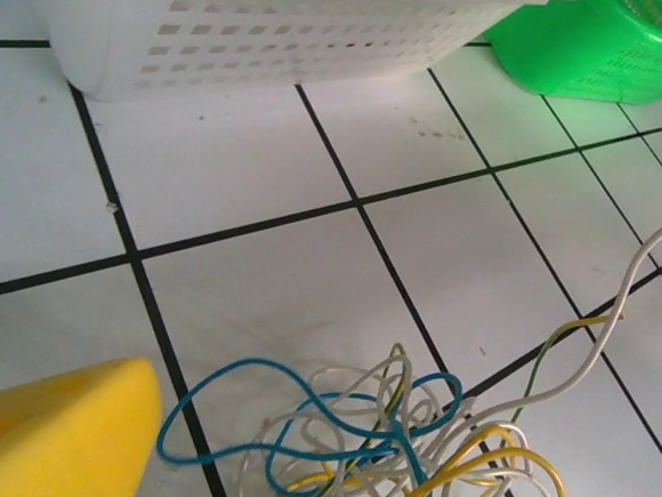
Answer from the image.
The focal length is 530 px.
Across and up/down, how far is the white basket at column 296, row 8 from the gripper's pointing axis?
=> left: 4.2 centimeters, then up: 4.9 centimeters
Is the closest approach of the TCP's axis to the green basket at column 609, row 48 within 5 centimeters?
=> nope
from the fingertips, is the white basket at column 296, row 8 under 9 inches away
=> yep
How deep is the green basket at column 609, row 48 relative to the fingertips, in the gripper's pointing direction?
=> around 25.9 centimeters
